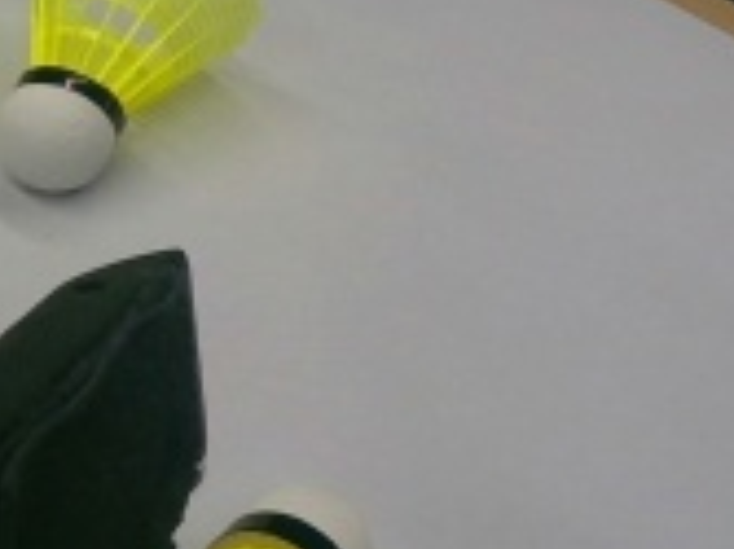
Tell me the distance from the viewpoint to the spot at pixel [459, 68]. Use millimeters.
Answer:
approximately 343 millimeters
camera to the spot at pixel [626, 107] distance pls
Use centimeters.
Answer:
approximately 35.0 centimeters
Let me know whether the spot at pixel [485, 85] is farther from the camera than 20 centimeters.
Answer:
yep
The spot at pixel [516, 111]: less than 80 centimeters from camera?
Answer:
yep
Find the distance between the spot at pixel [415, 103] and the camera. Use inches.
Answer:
approximately 12.5 inches
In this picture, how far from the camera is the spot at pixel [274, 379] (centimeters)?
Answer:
approximately 22.0 centimeters
